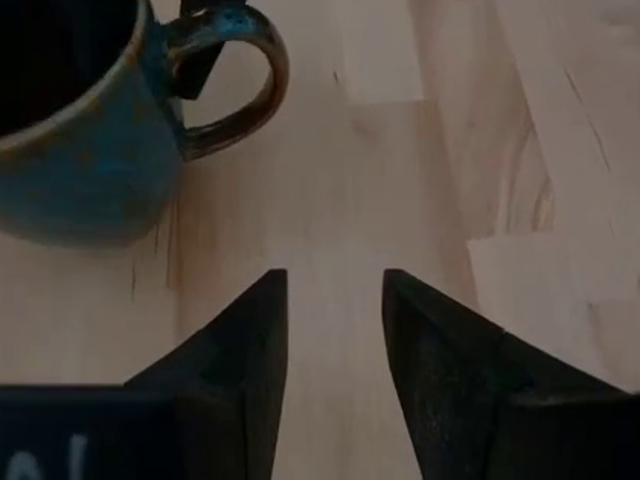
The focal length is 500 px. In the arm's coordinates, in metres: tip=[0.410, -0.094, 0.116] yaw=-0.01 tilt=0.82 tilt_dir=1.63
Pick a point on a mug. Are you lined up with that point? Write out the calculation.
Mug: at (61, 172)
Where the gripper would land if lowered vertically: (341, 375)
Gap right in the image ≈ -0.083 m
Gap up in the image ≈ 0.045 m
Image right, in the arm's axes = (cos(yaw), sin(yaw)) = (cos(-0.01), sin(-0.01)) = (1.000, -0.010)
Image up, in the arm's axes = (-sin(yaw), cos(yaw)) = (0.010, 1.000)
Move = gap right · image right + gap up · image up = -0.083 · (1.000, -0.010) + 0.045 · (0.010, 1.000) = (-0.083, 0.046) m
Target = tip + move = (0.410, -0.094) + (-0.083, 0.046) = (0.327, -0.048) m
Length of the move = √((-0.083)² + 0.046²) = 0.095 m
Lined up (within 0.02 m)? 0.095 ≥ 0.02, so no
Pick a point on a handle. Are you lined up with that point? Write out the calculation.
Handle: at (230, 22)
Where the gripper would land if lowered vertically: (341, 375)
Gap right in the image ≈ -0.035 m
Gap up in the image ≈ 0.102 m
Image right, in the arm's axes = (cos(yaw), sin(yaw)) = (cos(-0.01), sin(-0.01)) = (1.000, -0.010)
Image up, in the arm's axes = (-sin(yaw), cos(yaw)) = (0.010, 1.000)
Move = gap right · image right + gap up · image up = -0.035 · (1.000, -0.010) + 0.102 · (0.010, 1.000) = (-0.034, 0.102) m
Target = tip + move = (0.410, -0.094) + (-0.034, 0.102) = (0.376, 0.008) m
Length of the move = √((-0.034)² + 0.102²) = 0.108 m
Lined up (within 0.02 m)? 0.108 ≥ 0.02, so no
